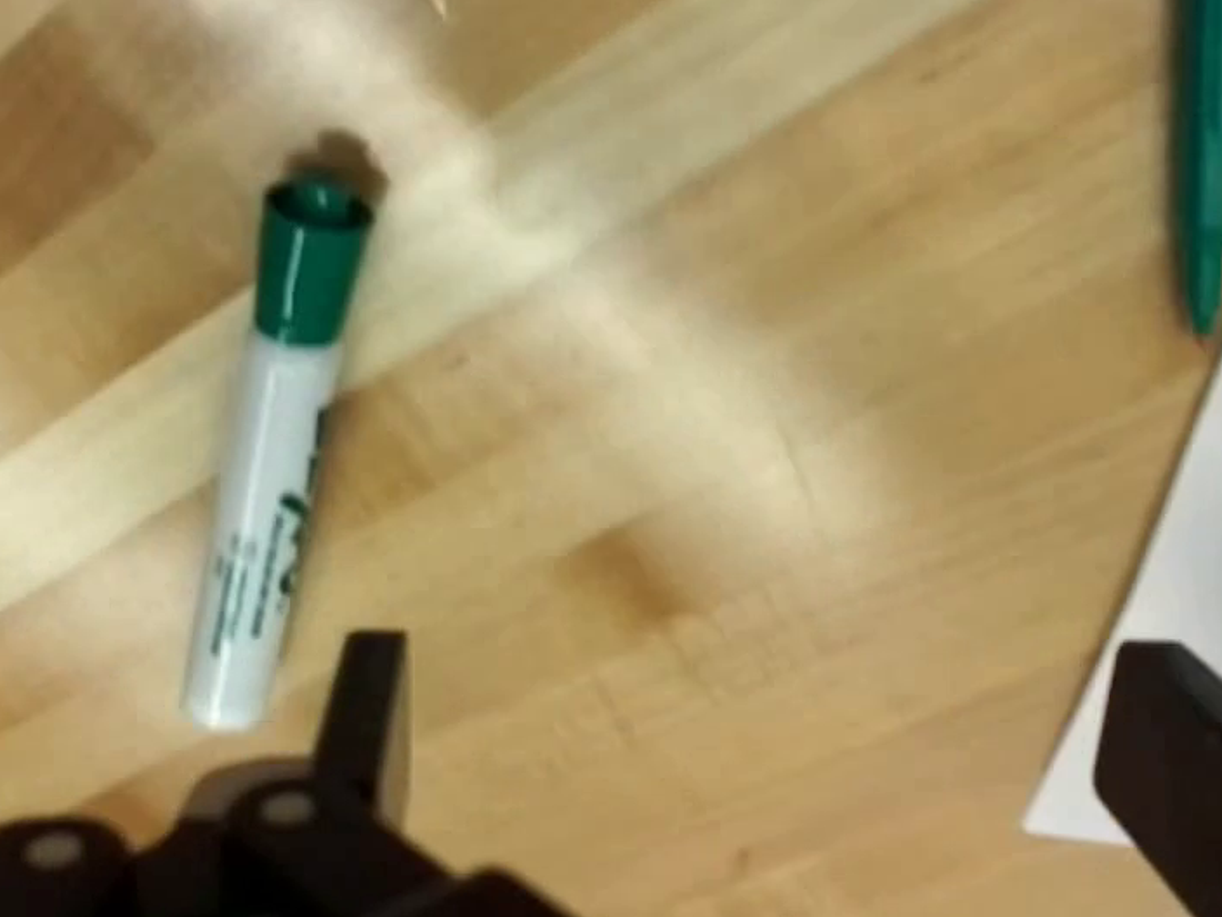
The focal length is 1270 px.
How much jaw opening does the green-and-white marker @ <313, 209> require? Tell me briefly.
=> Approximately 16mm.
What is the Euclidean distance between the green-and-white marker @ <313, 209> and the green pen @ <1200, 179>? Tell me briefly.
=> Close to 136mm.
